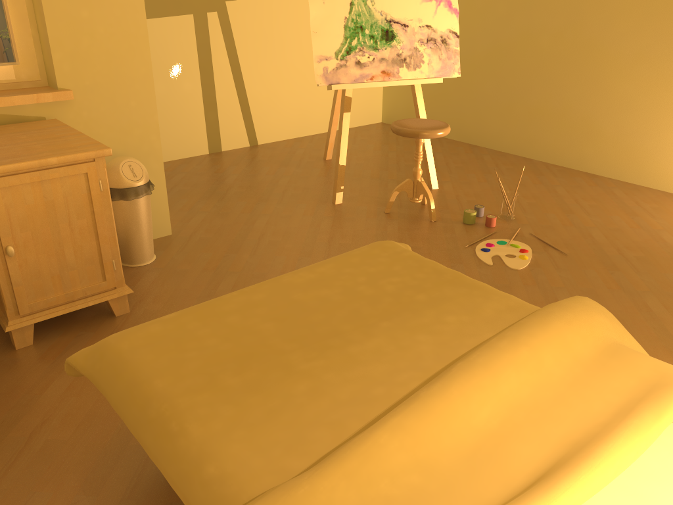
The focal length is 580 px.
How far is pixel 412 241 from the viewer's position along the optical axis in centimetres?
323

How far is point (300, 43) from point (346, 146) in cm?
182

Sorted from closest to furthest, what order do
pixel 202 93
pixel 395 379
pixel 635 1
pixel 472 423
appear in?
pixel 472 423, pixel 395 379, pixel 635 1, pixel 202 93

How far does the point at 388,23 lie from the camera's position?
3603 millimetres

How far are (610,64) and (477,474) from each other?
3836 mm

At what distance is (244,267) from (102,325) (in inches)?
29.5

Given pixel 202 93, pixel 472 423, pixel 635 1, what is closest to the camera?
pixel 472 423

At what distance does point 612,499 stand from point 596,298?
5.51ft

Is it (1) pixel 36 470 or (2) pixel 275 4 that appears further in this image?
(2) pixel 275 4

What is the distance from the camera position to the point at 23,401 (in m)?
1.97

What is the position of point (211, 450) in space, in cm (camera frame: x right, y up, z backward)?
(-25, -40, -119)

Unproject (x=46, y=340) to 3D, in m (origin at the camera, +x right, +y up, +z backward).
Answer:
(-1.15, -0.35, -2.31)

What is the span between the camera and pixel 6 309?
217 centimetres

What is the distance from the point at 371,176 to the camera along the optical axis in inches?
170

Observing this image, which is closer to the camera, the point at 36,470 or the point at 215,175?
the point at 36,470

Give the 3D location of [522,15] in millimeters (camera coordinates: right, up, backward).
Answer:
(1446, 1839, -4525)

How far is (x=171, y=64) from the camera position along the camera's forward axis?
439cm

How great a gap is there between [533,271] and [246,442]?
2.08 meters

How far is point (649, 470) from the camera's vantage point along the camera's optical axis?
1.20 m

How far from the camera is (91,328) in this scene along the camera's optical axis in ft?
7.84

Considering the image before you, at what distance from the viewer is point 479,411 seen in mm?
1268

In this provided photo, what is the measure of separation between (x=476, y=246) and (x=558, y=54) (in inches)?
83.0

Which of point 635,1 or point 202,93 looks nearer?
point 635,1
